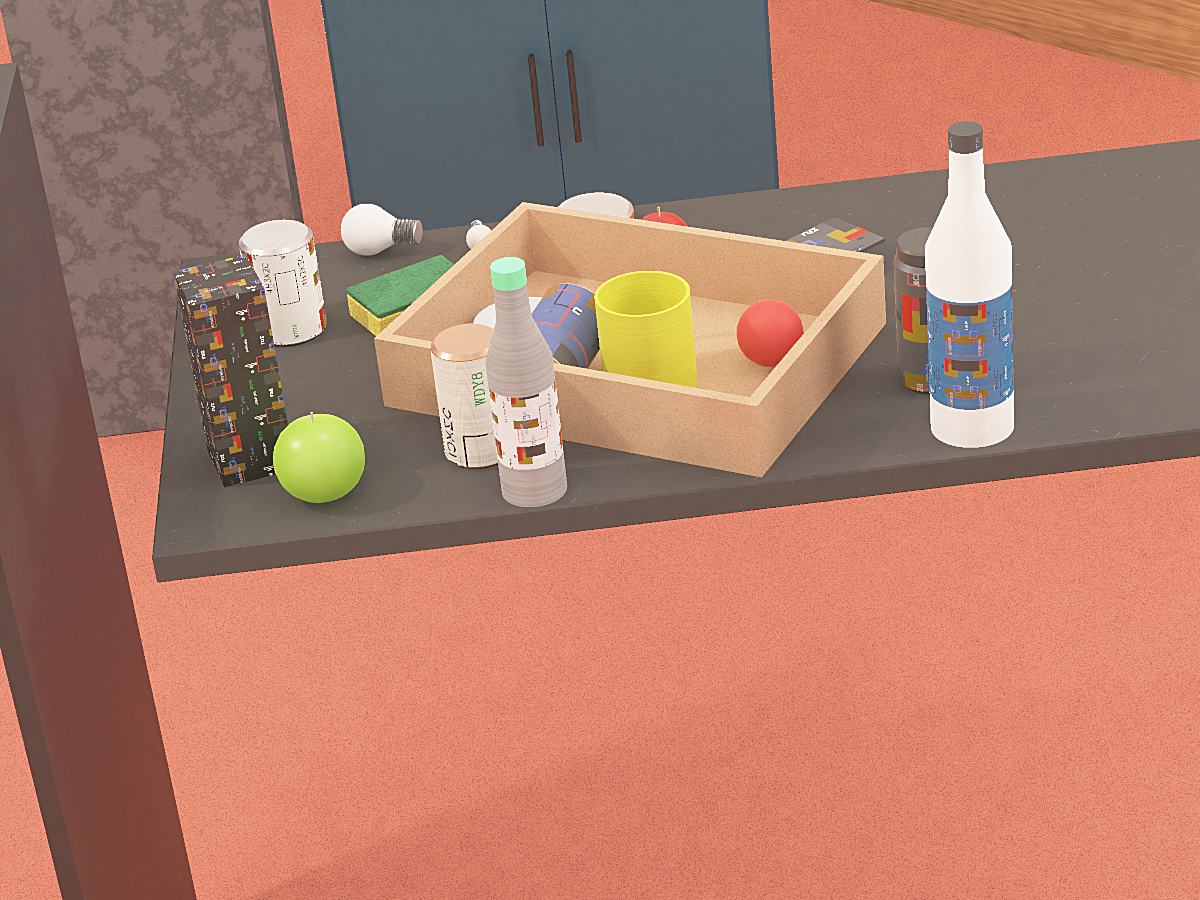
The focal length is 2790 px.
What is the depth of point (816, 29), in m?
5.716
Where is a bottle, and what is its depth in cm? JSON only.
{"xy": [523, 395], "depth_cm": 245.9}
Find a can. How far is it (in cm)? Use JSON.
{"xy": [464, 395], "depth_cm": 253.9}
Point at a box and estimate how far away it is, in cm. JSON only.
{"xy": [233, 366], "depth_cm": 253.9}
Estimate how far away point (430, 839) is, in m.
3.596
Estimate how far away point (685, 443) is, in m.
2.549
